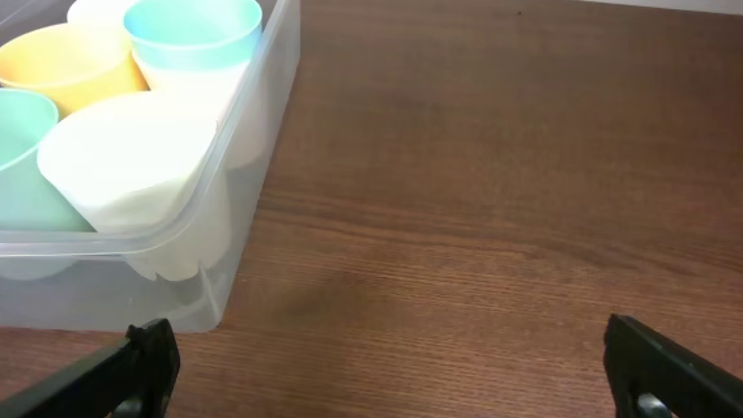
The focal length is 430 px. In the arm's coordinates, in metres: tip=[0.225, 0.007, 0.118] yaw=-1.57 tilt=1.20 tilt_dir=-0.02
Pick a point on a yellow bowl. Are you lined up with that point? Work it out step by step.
Yellow bowl: pixel (67, 62)
Spot straight below the gripper: below the picture
Error right in the picture ≈ -0.201 m
Error up in the picture ≈ 0.204 m
Picture right, in the arm's axes = (cos(yaw), sin(yaw)) = (cos(-1.57), sin(-1.57)) = (0.001, -1.000)
Picture up, in the arm's axes = (-sin(yaw), cos(yaw)) = (1.000, 0.001)
Move = error right × picture right + error up × picture up = -0.201 × (0.001, -1.000) + 0.204 × (1.000, 0.001) = (0.204, 0.201) m
Target = tip + move = (0.225, 0.007) + (0.204, 0.201) = (0.429, 0.208) m
Distance to move = √(0.204² + 0.201²) = 0.286 m
Lined up (within 0.02 m)? 0.286 ≥ 0.02, so no
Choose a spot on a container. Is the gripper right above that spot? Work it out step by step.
Container: pixel (52, 280)
Spot straight below the gripper: below the picture
Error right in the picture ≈ -0.143 m
Error up in the picture ≈ 0.058 m
Picture right, in the arm's axes = (cos(yaw), sin(yaw)) = (cos(-1.57), sin(-1.57)) = (0.001, -1.000)
Picture up, in the arm's axes = (-sin(yaw), cos(yaw)) = (1.000, 0.001)
Move = error right × picture right + error up × picture up = -0.143 × (0.001, -1.000) + 0.058 × (1.000, 0.001) = (0.058, 0.143) m
Target = tip + move = (0.225, 0.007) + (0.058, 0.143) = (0.283, 0.150) m
Distance to move = √(0.058² + 0.143²) = 0.154 m
Lined up (within 0.02 m)? 0.154 ≥ 0.02, so no
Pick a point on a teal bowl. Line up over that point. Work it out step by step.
Teal bowl: pixel (192, 29)
Spot straight below the gripper: below the picture
Error right in the picture ≈ -0.118 m
Error up in the picture ≈ 0.214 m
Picture right, in the arm's axes = (cos(yaw), sin(yaw)) = (cos(-1.57), sin(-1.57)) = (0.001, -1.000)
Picture up, in the arm's axes = (-sin(yaw), cos(yaw)) = (1.000, 0.001)
Move = error right × picture right + error up × picture up = -0.118 × (0.001, -1.000) + 0.214 × (1.000, 0.001) = (0.214, 0.118) m
Target = tip + move = (0.225, 0.007) + (0.214, 0.118) = (0.439, 0.125) m
Distance to move = √(0.214² + 0.118²) = 0.244 m
Already lined up (within 0.02 m)? 0.244 ≥ 0.02, so no
